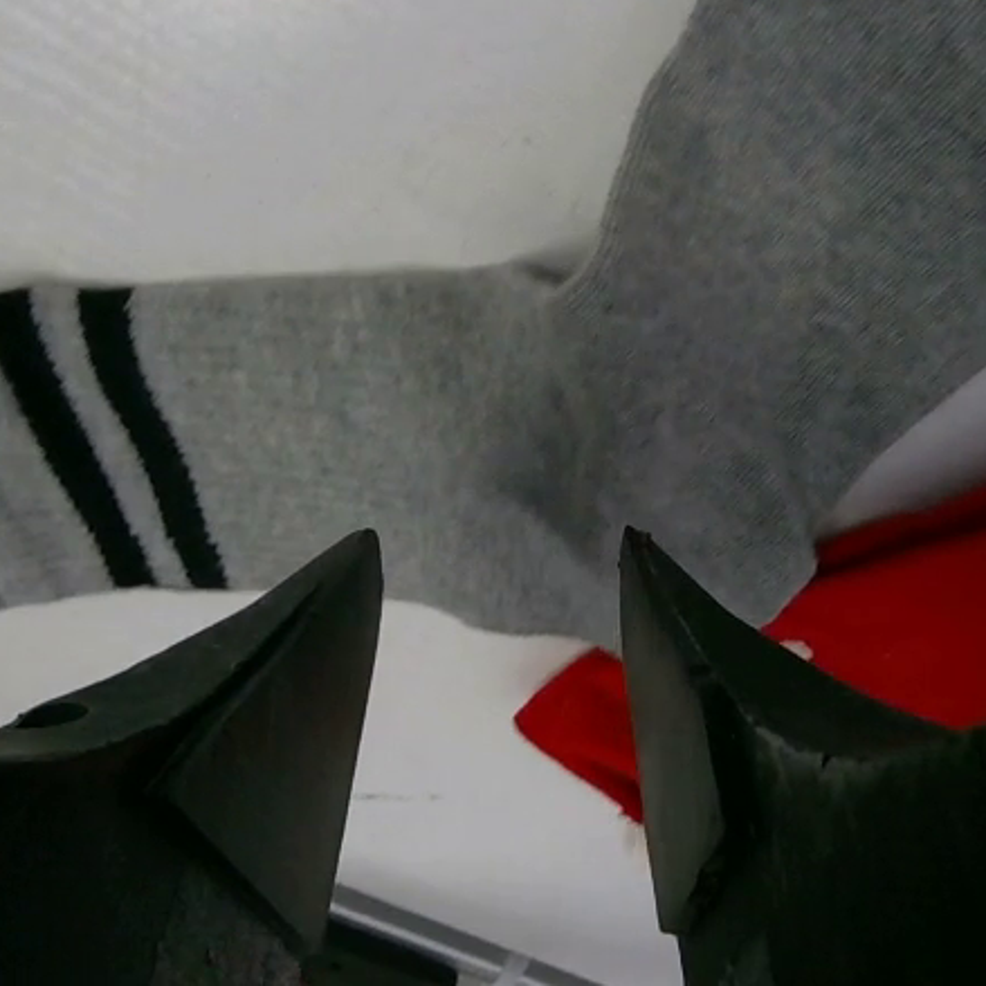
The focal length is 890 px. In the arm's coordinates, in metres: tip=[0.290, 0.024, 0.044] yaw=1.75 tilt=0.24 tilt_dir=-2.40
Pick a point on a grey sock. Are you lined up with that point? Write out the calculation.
Grey sock: at (921, 122)
Where the gripper would land: (518, 457)
Gap right in the picture: about 0.059 m
Gap up in the picture: about 0.063 m
Picture right, in the arm's axes = (cos(yaw), sin(yaw)) = (cos(1.75), sin(1.75)) = (-0.178, 0.984)
Picture up, in the arm's axes = (-sin(yaw), cos(yaw)) = (-0.984, -0.178)
Move = gap right * picture right + gap up * picture up = 0.059 * (-0.178, 0.984) + 0.063 * (-0.984, -0.178) = (-0.072, 0.047) m
Goal = tip + move = (0.290, 0.024) + (-0.072, 0.047) = (0.218, 0.071) m
Length of the move = sqrt((-0.072)^2 + 0.047^2) = 0.086 m
Lined up (within 0.02 m)? 0.086 >= 0.02, so no
